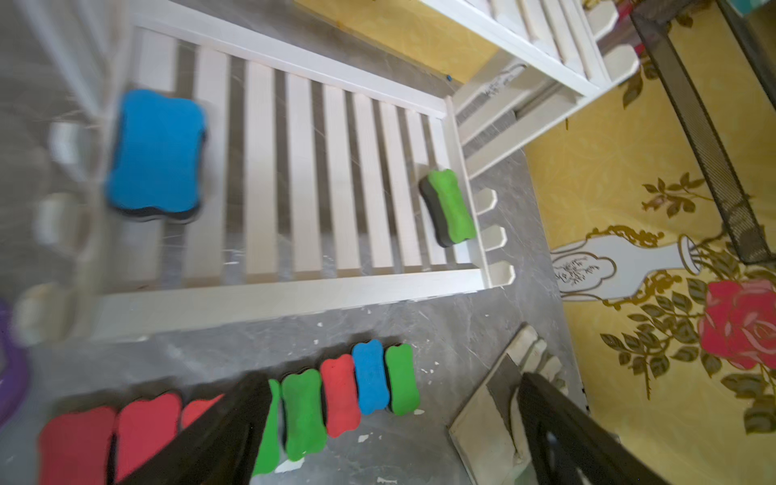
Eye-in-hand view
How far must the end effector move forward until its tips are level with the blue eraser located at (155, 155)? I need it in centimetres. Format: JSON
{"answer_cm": 9.1}
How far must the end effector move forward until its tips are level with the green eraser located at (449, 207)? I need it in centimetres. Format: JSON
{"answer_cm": 17.6}
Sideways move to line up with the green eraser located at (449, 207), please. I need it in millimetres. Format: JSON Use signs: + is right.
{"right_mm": 57}
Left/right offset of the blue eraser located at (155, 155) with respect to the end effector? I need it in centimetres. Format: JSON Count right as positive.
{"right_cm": -13.0}
